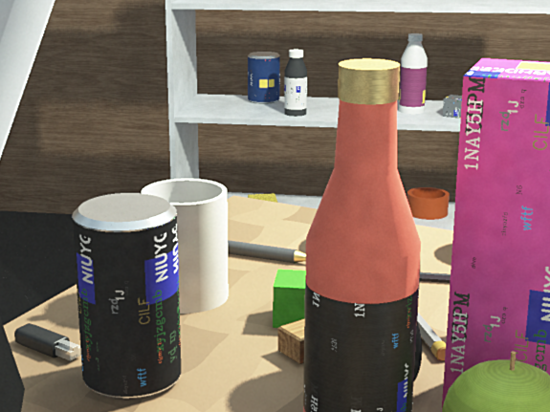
The z-distance from the camera to the can at pixel 127,294 is 60 cm.
Straight-line distance, the bottle at pixel 362,270 to the can at pixel 127,294: 18 cm.
From the viewpoint of this photo, the spot at pixel 141,346 is 62 cm away.
